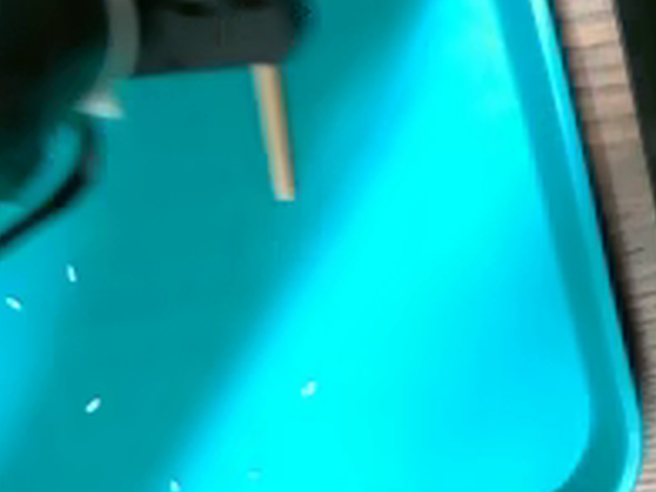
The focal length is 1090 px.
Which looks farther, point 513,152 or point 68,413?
point 68,413

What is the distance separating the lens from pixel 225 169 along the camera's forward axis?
33.8 centimetres

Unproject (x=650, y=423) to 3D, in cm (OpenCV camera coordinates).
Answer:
(9.3, 5.0, 31.2)

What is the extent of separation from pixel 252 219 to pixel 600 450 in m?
0.124

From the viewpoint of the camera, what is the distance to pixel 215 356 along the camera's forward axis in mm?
358

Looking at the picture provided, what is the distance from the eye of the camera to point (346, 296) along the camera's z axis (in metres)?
0.336

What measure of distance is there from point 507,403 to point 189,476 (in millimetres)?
113

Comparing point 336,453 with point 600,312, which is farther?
point 336,453

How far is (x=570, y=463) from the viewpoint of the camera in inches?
12.78

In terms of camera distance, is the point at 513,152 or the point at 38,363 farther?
the point at 38,363

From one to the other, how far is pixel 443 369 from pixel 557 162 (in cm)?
7.4

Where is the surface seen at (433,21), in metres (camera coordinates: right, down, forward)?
(0.030, -0.064, 0.303)

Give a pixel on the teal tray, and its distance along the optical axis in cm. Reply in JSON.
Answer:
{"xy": [463, 282], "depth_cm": 32.1}

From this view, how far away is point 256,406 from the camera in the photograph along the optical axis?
0.358 meters

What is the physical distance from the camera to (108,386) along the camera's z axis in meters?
0.375

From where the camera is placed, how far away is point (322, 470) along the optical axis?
356mm

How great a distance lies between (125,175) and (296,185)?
0.058 meters

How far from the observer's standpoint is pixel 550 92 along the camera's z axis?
0.948 ft
